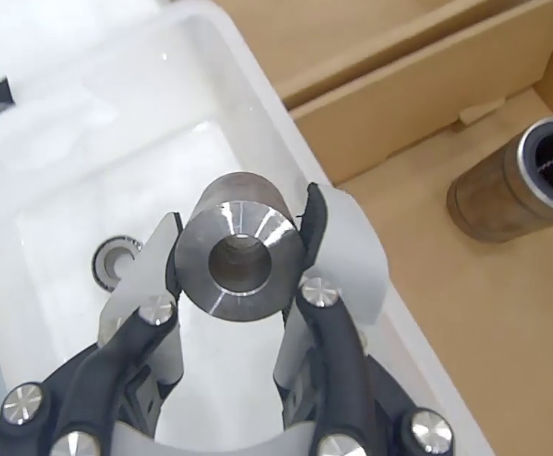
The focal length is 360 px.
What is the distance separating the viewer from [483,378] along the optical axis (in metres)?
0.22

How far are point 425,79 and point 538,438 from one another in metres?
0.21

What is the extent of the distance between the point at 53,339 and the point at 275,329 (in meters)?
0.15

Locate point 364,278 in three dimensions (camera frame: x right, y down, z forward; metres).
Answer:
(0.022, 0.013, 0.096)

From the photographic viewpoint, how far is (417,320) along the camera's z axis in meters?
0.23

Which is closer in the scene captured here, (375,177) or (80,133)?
(80,133)

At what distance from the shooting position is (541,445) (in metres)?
0.21

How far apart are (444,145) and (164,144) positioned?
0.20 metres

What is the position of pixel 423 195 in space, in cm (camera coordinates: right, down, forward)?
(9.5, -2.2, 24.7)

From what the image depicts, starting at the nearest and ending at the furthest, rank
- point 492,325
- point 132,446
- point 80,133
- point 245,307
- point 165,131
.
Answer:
point 132,446, point 245,307, point 80,133, point 492,325, point 165,131

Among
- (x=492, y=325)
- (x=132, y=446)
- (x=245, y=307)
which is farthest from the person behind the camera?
(x=492, y=325)

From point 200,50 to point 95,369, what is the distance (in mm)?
181

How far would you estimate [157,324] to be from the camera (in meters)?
0.08

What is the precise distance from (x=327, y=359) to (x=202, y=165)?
20.0 cm

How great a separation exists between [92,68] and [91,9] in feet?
0.56

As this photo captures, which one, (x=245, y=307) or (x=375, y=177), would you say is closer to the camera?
(x=245, y=307)

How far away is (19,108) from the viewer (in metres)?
0.17

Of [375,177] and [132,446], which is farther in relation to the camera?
[375,177]

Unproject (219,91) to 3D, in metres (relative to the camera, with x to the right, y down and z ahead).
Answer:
(-0.038, -0.089, 0.224)

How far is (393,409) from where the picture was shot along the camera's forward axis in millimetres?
80

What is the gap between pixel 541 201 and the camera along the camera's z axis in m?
0.17

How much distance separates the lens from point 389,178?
25.0 cm

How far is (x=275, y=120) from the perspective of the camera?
157mm
